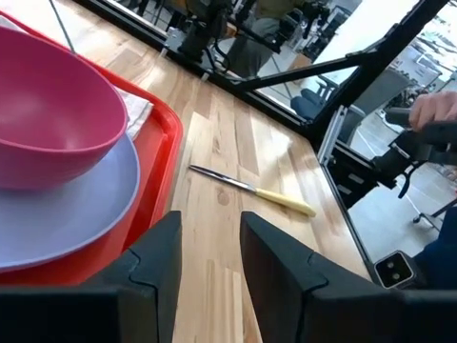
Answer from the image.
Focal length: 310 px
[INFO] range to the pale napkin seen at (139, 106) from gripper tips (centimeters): 36.6
